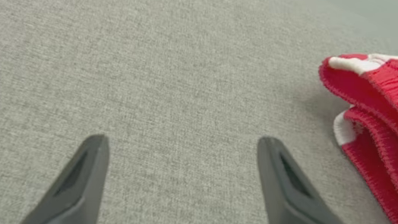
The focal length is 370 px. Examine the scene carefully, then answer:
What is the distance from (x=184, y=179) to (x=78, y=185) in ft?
0.289

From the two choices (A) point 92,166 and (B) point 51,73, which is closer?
(A) point 92,166

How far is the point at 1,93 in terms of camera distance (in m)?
0.162

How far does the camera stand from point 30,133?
154 millimetres

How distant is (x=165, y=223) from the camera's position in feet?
0.492

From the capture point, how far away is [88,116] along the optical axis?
170mm

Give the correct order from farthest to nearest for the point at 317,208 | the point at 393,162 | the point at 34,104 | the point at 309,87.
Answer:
the point at 309,87 > the point at 393,162 > the point at 34,104 > the point at 317,208

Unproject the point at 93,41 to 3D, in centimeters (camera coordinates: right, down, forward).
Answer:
(-5.9, -4.0, 20.6)

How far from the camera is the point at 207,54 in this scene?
23.5 centimetres

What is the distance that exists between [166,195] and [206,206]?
0.018m

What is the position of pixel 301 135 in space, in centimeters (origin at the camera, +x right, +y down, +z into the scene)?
(5.8, 1.3, 21.4)

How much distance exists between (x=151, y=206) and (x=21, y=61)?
0.097 metres

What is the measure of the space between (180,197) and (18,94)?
0.289ft

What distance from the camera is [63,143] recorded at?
6.19 inches

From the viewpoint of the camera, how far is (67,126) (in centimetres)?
16.3

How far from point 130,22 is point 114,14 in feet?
0.037

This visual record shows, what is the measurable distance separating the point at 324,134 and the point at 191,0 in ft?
0.446

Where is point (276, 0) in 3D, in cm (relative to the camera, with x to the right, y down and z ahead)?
(6.9, -10.0, 34.0)

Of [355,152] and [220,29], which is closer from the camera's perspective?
[355,152]

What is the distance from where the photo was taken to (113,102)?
18.2cm

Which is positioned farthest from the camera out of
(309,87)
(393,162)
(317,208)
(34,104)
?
(309,87)

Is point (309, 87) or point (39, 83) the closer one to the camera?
point (39, 83)

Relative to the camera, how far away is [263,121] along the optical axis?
0.210 m
